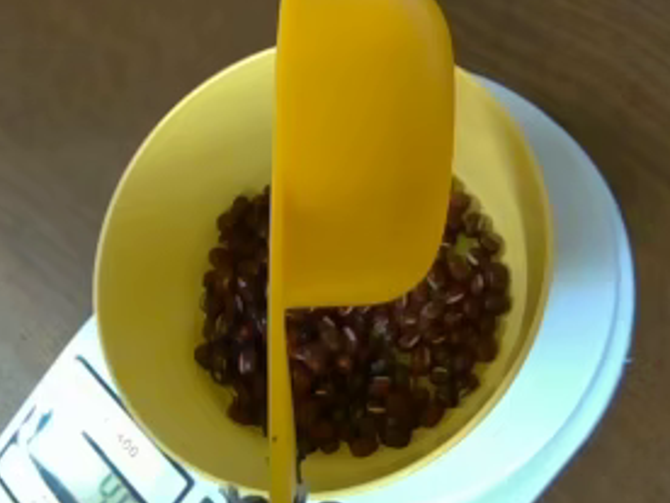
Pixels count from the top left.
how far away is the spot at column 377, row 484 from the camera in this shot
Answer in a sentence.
Looking through the camera, the spot at column 377, row 484 is about 173 mm away.

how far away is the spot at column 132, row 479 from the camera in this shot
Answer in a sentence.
Looking through the camera, the spot at column 132, row 479 is about 260 mm away.

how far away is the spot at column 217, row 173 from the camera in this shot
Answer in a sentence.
Looking through the camera, the spot at column 217, row 173 is about 240 mm away.

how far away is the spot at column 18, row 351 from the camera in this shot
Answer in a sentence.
Looking through the camera, the spot at column 18, row 351 is about 314 mm away.

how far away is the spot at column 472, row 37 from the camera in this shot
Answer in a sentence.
Looking through the camera, the spot at column 472, row 37 is about 300 mm away.

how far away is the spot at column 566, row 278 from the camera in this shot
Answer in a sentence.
Looking through the camera, the spot at column 566, row 278 is about 222 mm away.

